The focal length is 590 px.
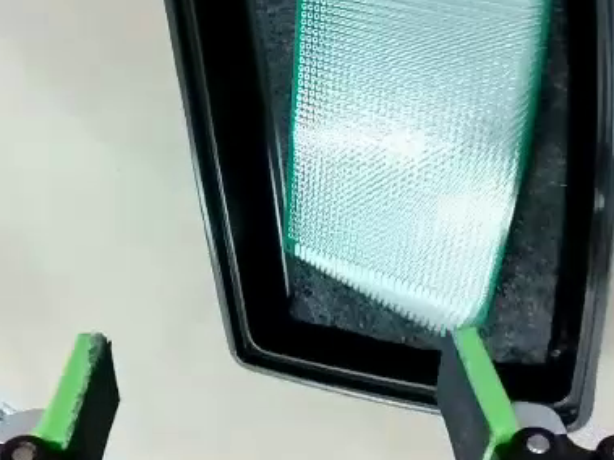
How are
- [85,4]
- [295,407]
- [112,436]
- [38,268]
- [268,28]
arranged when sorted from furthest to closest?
[112,436] → [38,268] → [295,407] → [85,4] → [268,28]

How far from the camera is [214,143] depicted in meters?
0.19

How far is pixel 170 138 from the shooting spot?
0.24 metres

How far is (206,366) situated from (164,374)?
0.04 m

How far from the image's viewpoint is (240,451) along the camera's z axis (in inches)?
12.18

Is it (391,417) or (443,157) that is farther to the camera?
(391,417)

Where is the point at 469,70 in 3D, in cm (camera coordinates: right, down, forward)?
(4.5, -4.3, 15.3)

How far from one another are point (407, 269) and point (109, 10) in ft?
0.53

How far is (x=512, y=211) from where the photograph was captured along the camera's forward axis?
16.4cm

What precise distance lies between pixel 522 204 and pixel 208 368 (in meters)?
0.18

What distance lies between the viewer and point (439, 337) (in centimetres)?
20.0

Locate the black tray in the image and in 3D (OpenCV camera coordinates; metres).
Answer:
[195, 120], at (-0.037, -0.036, 0.188)

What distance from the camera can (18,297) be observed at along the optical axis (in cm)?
36.1

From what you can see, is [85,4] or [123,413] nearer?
[85,4]

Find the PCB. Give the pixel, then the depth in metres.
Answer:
[417, 123], 0.167 metres

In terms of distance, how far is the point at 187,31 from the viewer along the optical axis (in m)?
0.18

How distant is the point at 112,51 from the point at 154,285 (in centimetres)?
11.7

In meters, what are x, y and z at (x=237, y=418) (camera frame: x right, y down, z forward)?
(-0.035, 0.100, 0.297)

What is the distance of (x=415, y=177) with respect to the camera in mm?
175
